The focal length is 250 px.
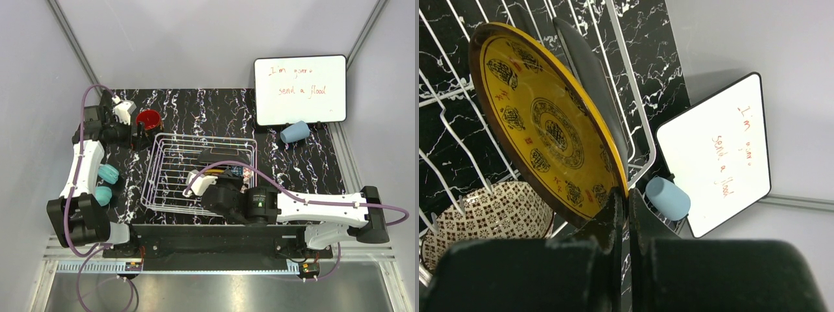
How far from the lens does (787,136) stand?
68.3 centimetres

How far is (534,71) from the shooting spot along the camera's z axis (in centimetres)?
15.8

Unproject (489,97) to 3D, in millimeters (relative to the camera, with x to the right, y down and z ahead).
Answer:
(-99, -44, 180)

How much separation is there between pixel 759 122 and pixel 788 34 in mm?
209

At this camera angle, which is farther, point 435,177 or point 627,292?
point 435,177

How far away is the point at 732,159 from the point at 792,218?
0.28 m

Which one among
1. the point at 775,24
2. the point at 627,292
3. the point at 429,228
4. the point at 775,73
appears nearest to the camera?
the point at 627,292

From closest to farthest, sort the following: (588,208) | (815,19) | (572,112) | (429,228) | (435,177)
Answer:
(572,112)
(588,208)
(429,228)
(435,177)
(815,19)

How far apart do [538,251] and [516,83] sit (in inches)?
6.50

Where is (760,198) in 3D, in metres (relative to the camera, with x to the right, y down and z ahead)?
(0.423, 0.127, 0.809)

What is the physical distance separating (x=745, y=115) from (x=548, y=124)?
0.58 m

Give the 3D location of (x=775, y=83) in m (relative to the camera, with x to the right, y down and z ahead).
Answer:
(0.361, -0.185, 0.620)

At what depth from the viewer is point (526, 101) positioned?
17.7 cm

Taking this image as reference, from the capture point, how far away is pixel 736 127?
2.109 ft

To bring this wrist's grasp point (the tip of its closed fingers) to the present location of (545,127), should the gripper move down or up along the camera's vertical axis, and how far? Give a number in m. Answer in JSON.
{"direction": "up", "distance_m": 0.042}

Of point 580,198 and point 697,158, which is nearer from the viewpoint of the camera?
point 580,198

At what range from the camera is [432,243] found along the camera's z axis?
231mm

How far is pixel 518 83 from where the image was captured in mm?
170

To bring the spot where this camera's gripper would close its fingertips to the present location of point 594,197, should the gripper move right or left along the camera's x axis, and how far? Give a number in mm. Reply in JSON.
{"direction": "left", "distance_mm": 22}

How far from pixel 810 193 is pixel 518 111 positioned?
852 millimetres

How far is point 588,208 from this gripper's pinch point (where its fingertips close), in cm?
4.7

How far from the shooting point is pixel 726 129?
2.080 ft

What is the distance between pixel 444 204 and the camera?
0.917ft

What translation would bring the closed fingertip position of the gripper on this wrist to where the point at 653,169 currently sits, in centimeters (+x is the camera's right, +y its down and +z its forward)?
(6.1, 0.6, 46.9)

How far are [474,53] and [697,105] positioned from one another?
0.49 meters

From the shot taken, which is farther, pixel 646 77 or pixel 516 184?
pixel 646 77

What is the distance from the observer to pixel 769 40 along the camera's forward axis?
0.57m
